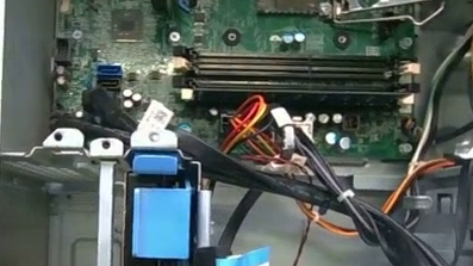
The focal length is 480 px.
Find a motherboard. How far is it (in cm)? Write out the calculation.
Location: (193, 10)
Opposite edges: (58, 31), (415, 34)
Size in the image = √((415 − 58)² + (34 − 31)²) = 357 px
True size ≈ 24.4 cm
Depth = focal length × true size / size in the image = 480 × 24.4 / 357 = 32.8 cm
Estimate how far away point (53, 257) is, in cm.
33.2
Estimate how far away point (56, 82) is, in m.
0.318
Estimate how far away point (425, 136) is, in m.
0.308
